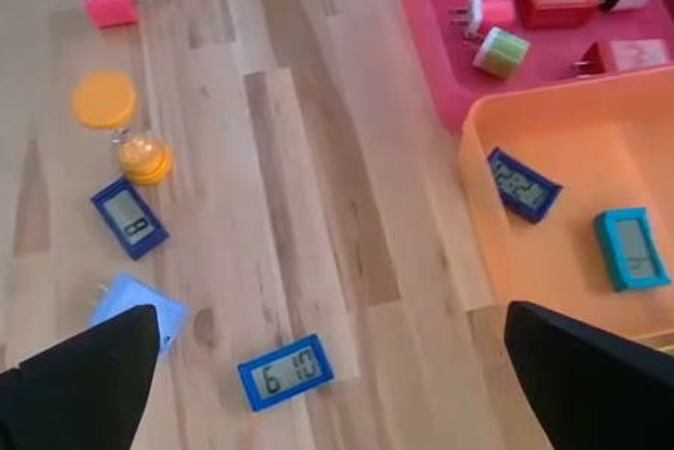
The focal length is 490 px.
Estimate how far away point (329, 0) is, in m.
0.47
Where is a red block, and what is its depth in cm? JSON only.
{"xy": [558, 5], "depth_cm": 42.3}
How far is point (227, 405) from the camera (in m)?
0.35
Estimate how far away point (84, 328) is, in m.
0.37
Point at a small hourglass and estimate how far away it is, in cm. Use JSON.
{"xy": [105, 94], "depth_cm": 32.5}
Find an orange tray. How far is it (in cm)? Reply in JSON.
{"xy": [631, 138], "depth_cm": 40.9}
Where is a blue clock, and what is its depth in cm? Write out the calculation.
Pixel: (284, 373)
Edge pixels: (245, 389), (325, 355)
Apparent span = sqrt((325 - 245)**2 + (389 - 355)**2) = 87 px
Actual span ~ 6.2 cm
Distance = focal length * actual span / apparent span = 490 * 6.2 / 87 = 34.9 cm
